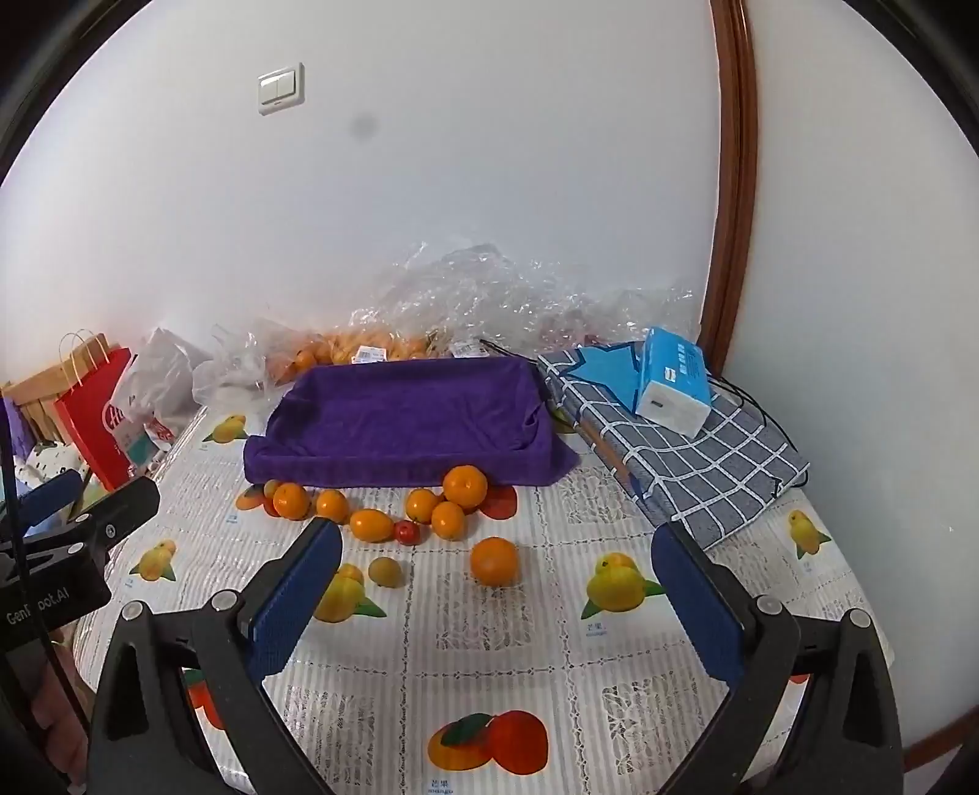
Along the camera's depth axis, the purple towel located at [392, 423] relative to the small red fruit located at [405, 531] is farther.
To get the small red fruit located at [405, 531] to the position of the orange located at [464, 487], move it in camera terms 5 centimetres right, 4 centimetres up and 3 centimetres forward.
